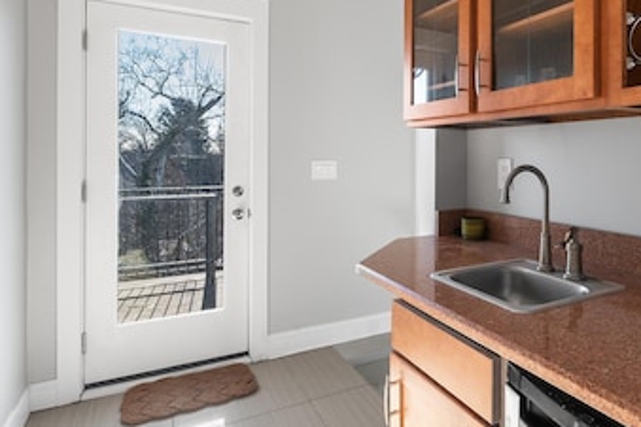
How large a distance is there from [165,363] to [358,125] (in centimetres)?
173

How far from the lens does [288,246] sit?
2.99 meters

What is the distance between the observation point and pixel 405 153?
3.20m

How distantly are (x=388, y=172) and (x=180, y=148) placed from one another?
1.29m

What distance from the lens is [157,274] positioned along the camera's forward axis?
112 inches

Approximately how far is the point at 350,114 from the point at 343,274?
3.44ft

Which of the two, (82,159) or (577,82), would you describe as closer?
(577,82)

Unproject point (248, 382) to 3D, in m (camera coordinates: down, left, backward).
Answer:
(0.86, 0.33, -2.72)

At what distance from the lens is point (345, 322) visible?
317 centimetres

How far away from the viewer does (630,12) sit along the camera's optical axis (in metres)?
0.88

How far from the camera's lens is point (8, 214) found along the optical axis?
2.29 meters

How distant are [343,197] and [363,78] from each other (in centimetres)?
80

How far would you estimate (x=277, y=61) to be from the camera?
2.82 m

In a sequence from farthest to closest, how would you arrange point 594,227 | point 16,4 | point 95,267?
point 95,267 > point 16,4 > point 594,227

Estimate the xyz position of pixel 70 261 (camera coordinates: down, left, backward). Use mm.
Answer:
(203, 1167, -2668)

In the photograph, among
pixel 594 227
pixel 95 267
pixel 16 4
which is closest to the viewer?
pixel 594 227

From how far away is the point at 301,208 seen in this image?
9.84 ft

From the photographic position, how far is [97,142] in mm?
2650

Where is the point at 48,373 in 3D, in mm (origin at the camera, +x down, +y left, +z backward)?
(726, 1235, -2697)

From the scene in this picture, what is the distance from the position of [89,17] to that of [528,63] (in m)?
2.29

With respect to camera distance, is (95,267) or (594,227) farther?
(95,267)

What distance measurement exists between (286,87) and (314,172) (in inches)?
21.8

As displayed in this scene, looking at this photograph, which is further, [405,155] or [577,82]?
[405,155]
